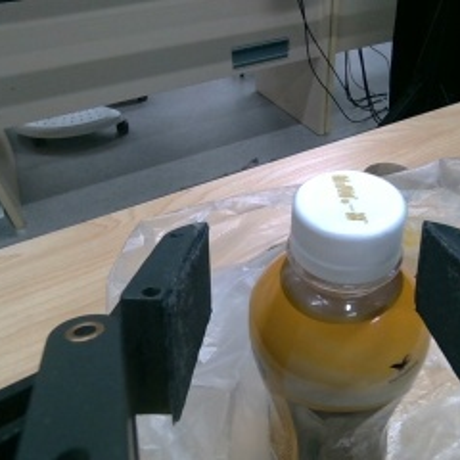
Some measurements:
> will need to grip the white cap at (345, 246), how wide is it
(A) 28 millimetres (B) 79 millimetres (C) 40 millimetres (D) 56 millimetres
(A) 28 millimetres
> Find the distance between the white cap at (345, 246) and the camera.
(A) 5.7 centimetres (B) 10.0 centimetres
(B) 10.0 centimetres
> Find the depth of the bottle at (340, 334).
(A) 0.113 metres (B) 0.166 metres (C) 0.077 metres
(A) 0.113 metres
